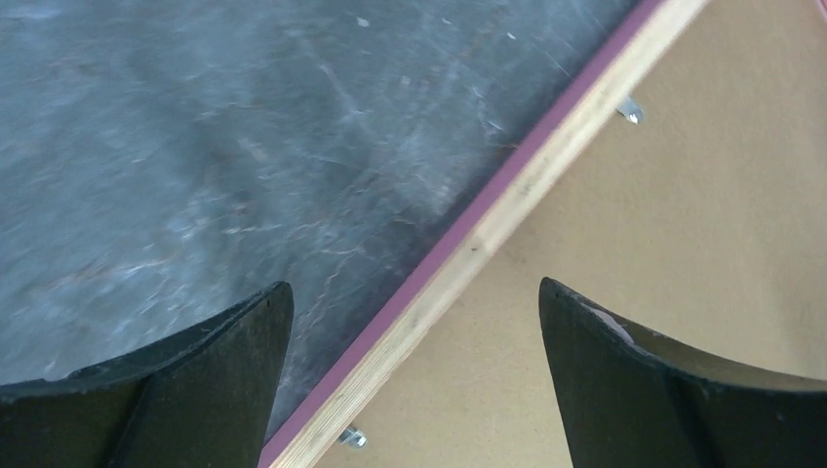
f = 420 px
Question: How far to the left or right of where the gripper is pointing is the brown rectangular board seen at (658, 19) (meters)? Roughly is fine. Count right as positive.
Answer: 0.10

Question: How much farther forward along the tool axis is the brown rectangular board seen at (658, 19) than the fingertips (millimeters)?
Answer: 96

